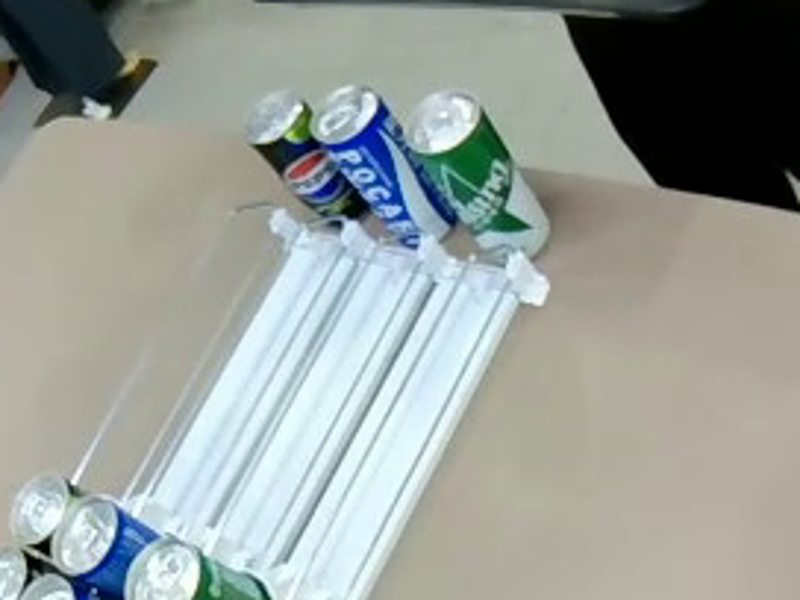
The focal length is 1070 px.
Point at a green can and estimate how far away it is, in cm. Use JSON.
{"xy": [454, 139], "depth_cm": 63.4}
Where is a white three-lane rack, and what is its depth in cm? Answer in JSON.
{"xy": [325, 345], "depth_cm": 78.3}
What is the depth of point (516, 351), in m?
0.702
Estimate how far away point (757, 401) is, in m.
0.598
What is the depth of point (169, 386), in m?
0.866
